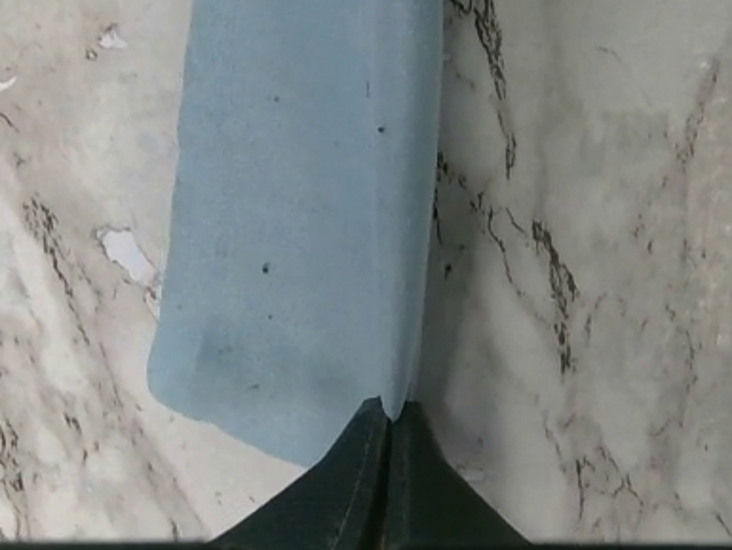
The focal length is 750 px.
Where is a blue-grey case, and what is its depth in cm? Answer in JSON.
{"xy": [308, 143], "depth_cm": 13.7}
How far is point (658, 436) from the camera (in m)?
0.150
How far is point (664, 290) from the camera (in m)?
0.141
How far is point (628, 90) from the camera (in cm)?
13.1
